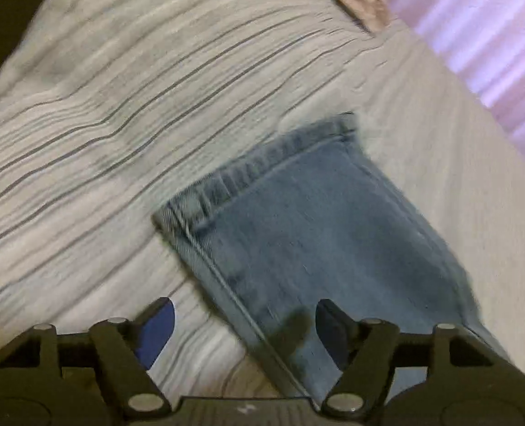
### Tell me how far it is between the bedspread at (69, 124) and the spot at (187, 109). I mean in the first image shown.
5.6 centimeters

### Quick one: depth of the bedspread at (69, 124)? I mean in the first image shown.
13.4 centimeters

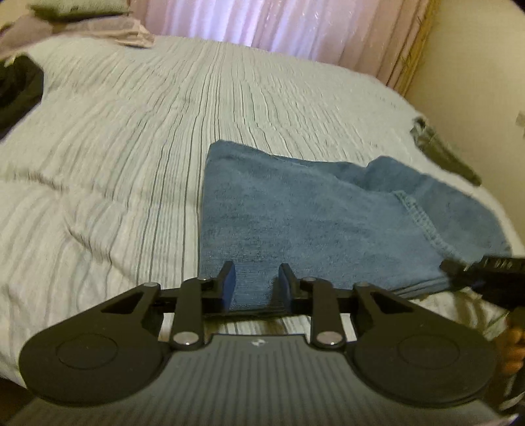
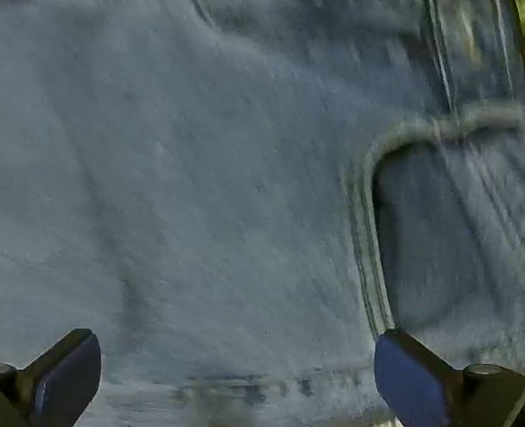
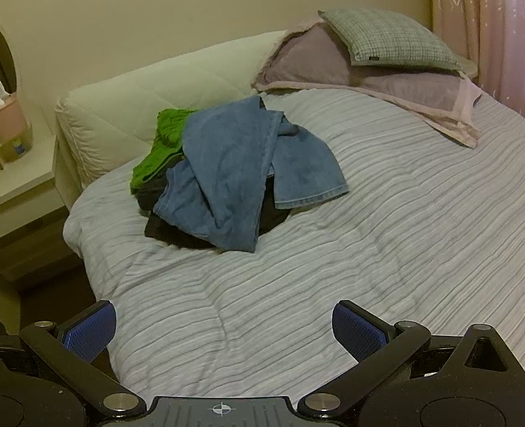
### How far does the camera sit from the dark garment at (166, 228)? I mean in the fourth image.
70.4 centimeters

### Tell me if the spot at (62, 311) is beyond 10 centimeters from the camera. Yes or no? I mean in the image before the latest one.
Yes

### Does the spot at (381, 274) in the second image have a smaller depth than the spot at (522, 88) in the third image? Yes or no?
Yes

